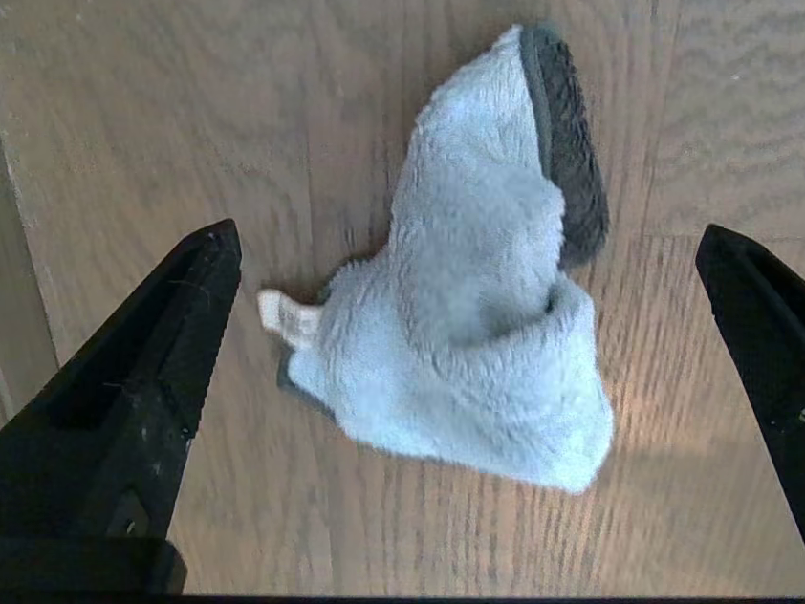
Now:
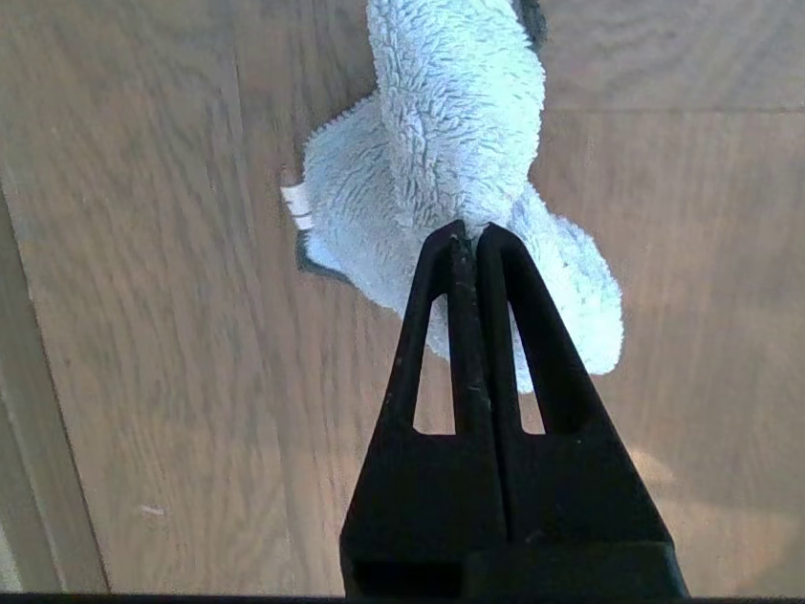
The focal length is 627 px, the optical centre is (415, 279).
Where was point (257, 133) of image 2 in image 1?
[327, 241]
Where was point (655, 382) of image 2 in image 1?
[750, 512]
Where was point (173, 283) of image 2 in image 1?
[227, 396]
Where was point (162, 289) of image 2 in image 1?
[214, 401]
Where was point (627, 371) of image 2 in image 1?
[720, 499]
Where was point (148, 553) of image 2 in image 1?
out of view
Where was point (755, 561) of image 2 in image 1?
out of view
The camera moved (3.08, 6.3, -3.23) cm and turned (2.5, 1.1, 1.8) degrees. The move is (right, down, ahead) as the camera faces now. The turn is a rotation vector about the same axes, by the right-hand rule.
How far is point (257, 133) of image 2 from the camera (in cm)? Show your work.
Match in image 1: (327, 241)
Lens distortion: small
Without the rotation = (327, 241) rotated by (-2.5, -1.1, -1.8) degrees = (314, 271)
Disparity in y = 271 - 133 = 138 px
Pixels from centre = 271 - 279 = -8 px
Depth = (focal length · move down - pixels from centre · move ahead) / disparity = (627 · 6.3 - (-8) · (-3.23)) / 138 = (3950.1 - 25.84) / 138 = 3924.26 / 138 = 28.4 cm
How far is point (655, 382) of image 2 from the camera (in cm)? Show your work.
Match in image 1: (750, 512)
Lens distortion: small
Without the rotation = (750, 512) rotated by (-2.5, -1.1, -1.8) degrees = (748, 530)
Disparity in y = 530 - 382 = 148 px
Pixels from centre = 530 - 279 = 251 px
Depth = (focal length · move down - pixels from centre · move ahead) / disparity = (627 · 6.3 - 251 · (-3.23)) / 148 = (3950.1 - (-810.73)) / 148 = 4760.83 / 148 = 32.2 cm
